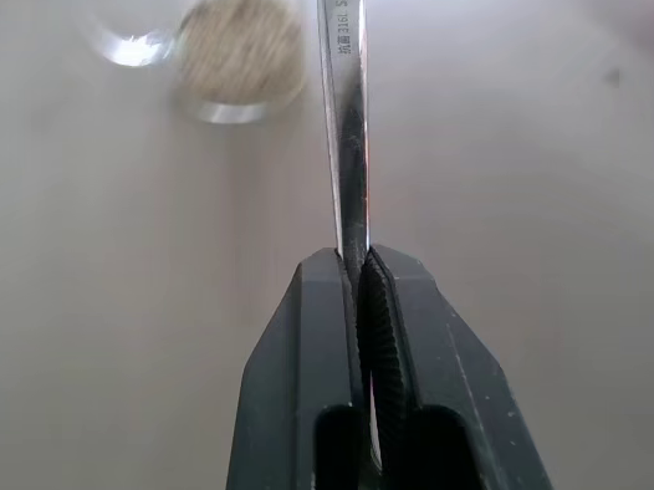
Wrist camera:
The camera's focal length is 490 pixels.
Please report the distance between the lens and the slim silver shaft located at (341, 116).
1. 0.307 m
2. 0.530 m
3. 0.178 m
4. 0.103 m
4
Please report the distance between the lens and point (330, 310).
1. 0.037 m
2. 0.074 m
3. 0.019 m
2
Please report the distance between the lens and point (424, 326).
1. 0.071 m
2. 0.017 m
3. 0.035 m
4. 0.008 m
1
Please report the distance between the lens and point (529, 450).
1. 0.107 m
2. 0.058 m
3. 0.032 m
2
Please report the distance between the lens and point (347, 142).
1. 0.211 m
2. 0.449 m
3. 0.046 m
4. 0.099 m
4
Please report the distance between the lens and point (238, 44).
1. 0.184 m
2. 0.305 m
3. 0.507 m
1
